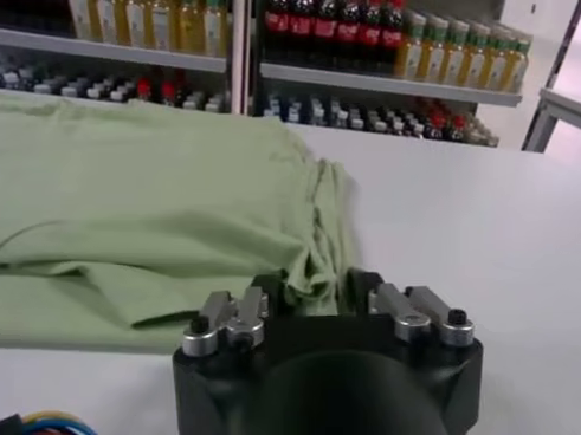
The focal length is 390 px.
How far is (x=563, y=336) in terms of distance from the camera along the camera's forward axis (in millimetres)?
190

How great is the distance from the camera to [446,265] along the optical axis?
23.2cm

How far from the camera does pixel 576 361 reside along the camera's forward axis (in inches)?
6.95

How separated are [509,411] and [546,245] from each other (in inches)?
6.16

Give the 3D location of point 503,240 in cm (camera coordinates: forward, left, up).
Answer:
(26.1, -15.0, -1.6)

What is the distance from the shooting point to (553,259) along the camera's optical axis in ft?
0.81

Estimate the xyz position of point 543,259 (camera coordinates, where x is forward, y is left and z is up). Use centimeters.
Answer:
(24.6, -17.0, -2.8)

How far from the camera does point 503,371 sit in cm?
16.9

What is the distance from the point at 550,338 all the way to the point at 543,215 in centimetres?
14.7

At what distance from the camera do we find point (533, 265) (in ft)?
0.79

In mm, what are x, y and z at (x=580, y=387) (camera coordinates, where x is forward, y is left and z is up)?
(164, -132, -77)

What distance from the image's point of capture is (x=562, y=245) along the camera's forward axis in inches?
10.41

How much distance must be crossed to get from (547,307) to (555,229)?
104 millimetres

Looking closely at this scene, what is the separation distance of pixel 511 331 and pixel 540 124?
1.19m

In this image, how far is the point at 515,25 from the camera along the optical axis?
1.24m

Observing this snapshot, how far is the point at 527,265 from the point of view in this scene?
0.24 metres
